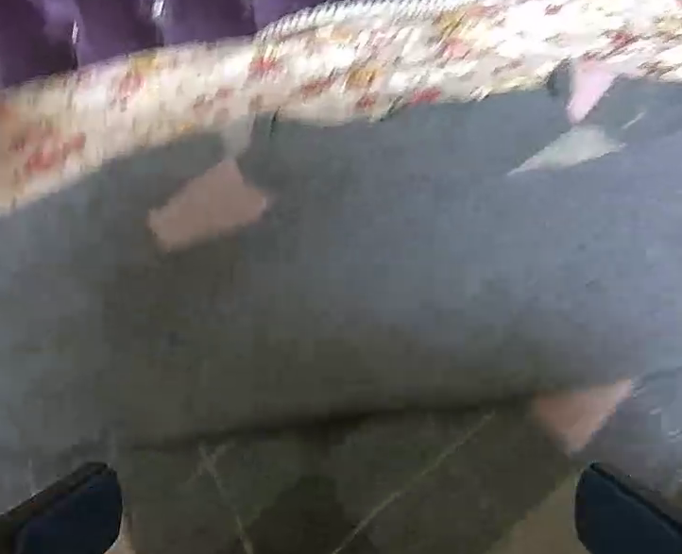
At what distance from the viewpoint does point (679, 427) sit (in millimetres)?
178

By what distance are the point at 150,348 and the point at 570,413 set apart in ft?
0.501

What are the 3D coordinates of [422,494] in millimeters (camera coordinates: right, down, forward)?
(22, 58, 182)

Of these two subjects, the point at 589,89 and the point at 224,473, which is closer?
the point at 224,473

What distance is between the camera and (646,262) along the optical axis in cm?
23.2

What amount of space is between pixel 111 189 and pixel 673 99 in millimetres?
299

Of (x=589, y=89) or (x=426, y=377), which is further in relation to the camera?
(x=589, y=89)

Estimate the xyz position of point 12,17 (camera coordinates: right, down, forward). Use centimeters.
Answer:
(-32.7, -26.2, 61.7)

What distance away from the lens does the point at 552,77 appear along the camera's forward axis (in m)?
0.365

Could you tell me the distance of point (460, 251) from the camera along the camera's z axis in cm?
26.0

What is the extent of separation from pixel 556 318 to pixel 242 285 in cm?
12.1

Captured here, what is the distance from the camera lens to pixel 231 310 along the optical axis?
10.40 inches

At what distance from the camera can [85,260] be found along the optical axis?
0.319 metres

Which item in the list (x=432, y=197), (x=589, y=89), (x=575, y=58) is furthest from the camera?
(x=575, y=58)

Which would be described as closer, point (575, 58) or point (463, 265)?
point (463, 265)

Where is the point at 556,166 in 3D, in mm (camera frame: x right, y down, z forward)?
(93, -48, 293)

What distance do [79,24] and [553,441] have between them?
2.015 feet

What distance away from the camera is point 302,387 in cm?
22.3

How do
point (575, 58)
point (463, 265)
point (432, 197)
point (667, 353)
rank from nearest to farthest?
point (667, 353) < point (463, 265) < point (432, 197) < point (575, 58)

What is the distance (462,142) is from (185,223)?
13.5 centimetres

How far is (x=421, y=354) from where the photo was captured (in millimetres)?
222

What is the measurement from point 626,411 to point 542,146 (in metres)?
0.157

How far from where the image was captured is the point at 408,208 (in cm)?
29.0
